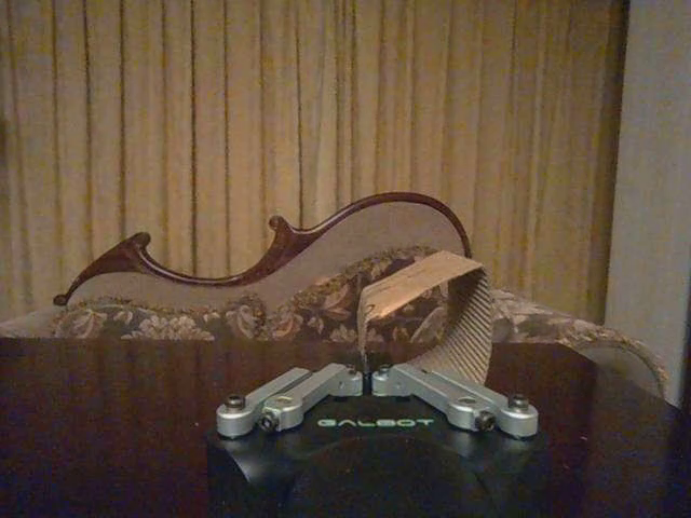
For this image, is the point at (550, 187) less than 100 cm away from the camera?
nope
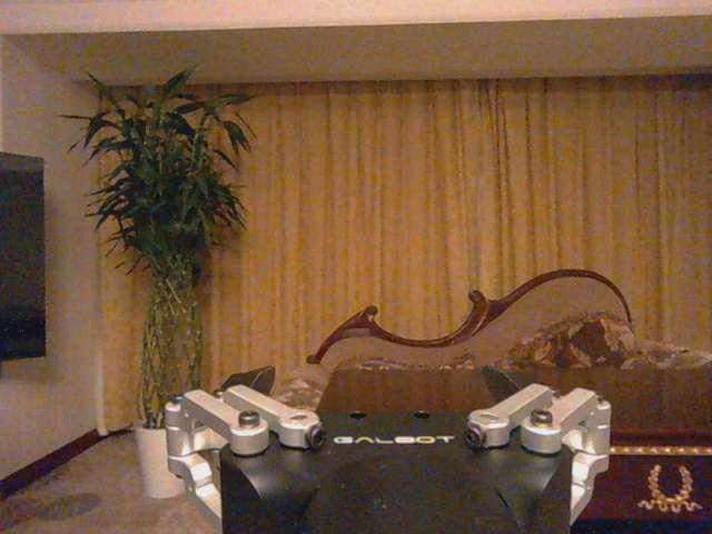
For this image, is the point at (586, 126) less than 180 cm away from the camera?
nope
